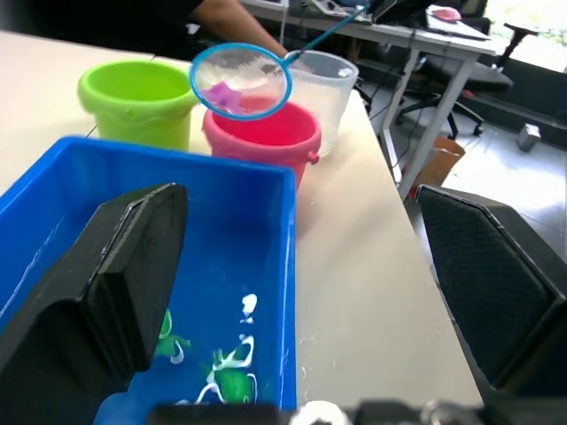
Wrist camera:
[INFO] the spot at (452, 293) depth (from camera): 8.2 cm.
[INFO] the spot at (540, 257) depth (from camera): 6.0 cm.
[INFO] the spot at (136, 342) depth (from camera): 6.5 cm.
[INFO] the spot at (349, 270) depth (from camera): 34.0 cm.
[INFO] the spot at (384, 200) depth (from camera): 45.5 cm.
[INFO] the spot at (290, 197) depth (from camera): 27.7 cm.
